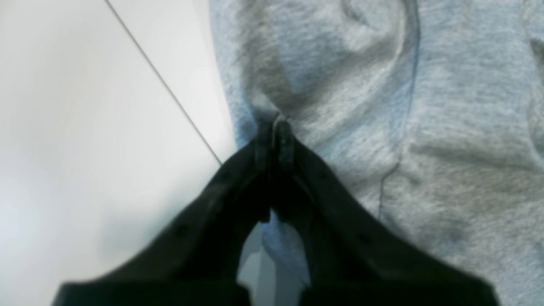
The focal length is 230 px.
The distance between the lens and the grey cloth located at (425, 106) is 12.6 cm.
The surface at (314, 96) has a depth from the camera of 12.1 cm.
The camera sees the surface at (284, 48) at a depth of 11.5 cm.
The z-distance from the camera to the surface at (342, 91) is 12.0 cm.
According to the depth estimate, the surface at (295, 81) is 11.9 cm from the camera.
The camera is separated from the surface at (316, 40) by 11.4 cm.
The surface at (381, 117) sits 12.5 cm from the camera.
